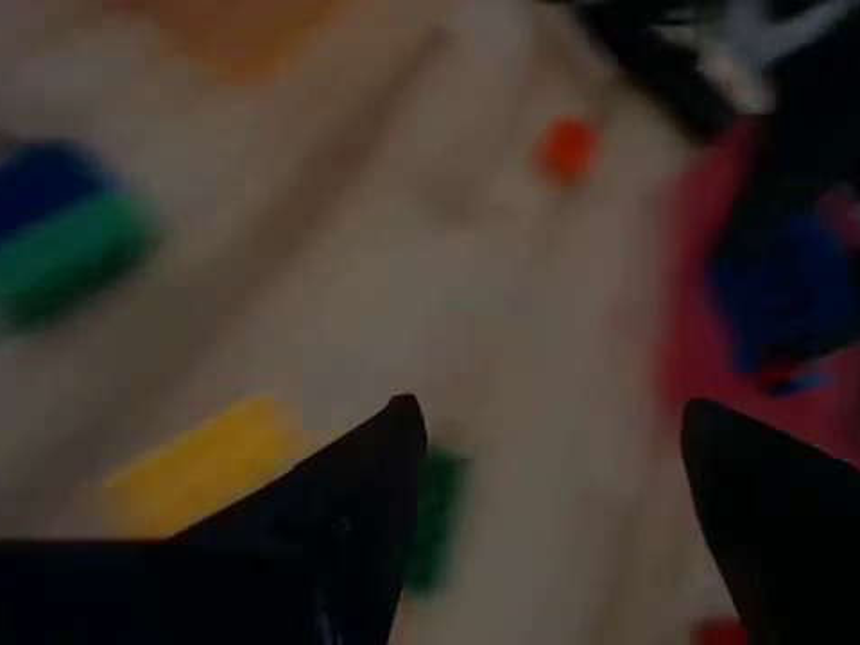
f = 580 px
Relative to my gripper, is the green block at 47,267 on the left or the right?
Left, judging by the image.
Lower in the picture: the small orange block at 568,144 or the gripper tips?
In the picture, the gripper tips appear lower than the small orange block at 568,144.
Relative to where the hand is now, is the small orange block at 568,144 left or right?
That's right.
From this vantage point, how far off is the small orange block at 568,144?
Around 41.7 centimetres.
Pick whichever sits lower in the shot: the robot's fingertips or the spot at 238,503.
The spot at 238,503 is lower in the shot.
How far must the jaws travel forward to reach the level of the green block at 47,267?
About 11.0 centimetres along the axis.
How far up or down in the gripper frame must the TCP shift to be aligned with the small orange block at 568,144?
Around 3.7 centimetres up, I think.
